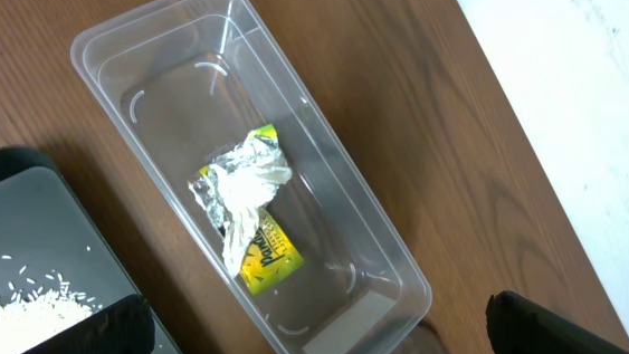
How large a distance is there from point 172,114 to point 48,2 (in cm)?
14.1

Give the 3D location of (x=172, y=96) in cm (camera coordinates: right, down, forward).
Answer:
(-13.6, -7.7, 34.9)

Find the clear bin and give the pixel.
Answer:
[337, 151]

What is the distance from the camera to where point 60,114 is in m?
0.316

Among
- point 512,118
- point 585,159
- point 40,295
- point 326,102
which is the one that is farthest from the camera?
point 512,118

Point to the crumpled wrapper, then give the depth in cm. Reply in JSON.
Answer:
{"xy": [250, 211], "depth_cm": 31.3}

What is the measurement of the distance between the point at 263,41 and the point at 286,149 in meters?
0.119

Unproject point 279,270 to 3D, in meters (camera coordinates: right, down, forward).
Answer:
(-0.033, 0.089, 0.341)

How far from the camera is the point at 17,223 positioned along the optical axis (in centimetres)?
29.4

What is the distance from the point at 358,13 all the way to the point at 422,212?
25.2 cm

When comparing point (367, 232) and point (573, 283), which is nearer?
point (367, 232)

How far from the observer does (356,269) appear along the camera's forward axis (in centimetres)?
39.4

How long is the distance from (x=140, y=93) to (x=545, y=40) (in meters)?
0.457

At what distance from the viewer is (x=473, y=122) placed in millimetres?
483

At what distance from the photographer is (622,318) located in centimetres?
53.4

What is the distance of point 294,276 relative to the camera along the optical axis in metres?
0.371

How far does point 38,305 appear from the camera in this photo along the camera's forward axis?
29.2cm

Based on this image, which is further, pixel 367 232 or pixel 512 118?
pixel 512 118

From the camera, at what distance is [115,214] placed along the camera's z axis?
12.60 inches
